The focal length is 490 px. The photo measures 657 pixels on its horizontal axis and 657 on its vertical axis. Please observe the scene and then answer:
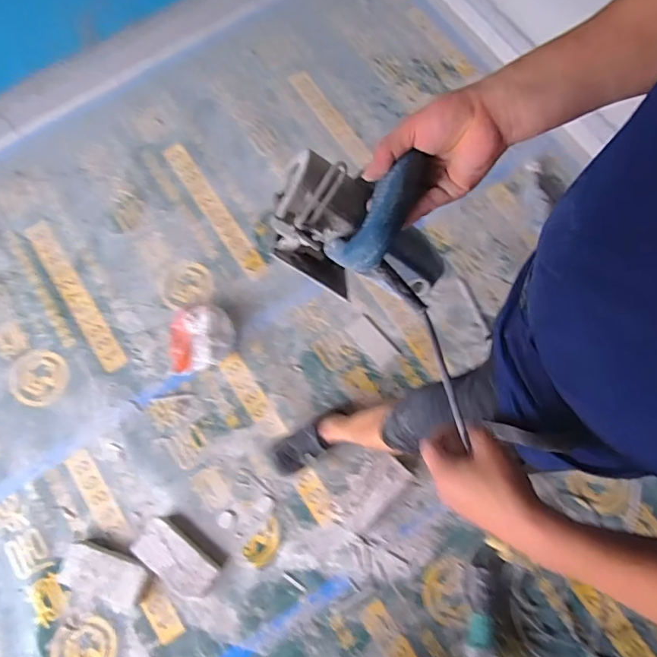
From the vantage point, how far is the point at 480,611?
1.150 metres

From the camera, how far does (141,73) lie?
1646 millimetres

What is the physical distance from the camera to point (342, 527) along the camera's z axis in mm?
1261

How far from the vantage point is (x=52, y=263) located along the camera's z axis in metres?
1.487

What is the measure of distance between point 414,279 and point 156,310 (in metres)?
1.074

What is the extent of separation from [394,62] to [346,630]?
1725 millimetres

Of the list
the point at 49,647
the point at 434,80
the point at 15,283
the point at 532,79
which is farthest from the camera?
the point at 434,80

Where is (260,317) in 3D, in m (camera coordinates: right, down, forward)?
(-0.194, -0.028, 1.408)

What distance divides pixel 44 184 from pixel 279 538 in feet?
4.191

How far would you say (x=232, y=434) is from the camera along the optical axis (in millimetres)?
1352

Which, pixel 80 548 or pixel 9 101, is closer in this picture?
pixel 80 548

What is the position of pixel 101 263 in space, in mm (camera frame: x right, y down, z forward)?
(-678, -189, 1488)

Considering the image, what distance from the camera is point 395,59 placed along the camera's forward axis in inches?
66.01

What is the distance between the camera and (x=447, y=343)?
4.529 ft

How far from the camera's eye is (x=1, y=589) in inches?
49.10

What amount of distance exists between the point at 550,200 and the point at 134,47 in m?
1.381

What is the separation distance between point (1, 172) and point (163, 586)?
1319mm

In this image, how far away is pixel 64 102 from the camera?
1596 millimetres

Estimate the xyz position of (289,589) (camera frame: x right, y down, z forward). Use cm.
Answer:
(-9.8, 67.7, 123.4)

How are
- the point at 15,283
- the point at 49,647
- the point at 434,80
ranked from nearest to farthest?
the point at 49,647 → the point at 15,283 → the point at 434,80

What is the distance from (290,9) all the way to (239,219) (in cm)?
81.6

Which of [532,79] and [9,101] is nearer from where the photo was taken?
[532,79]

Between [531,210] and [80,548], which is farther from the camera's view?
[531,210]
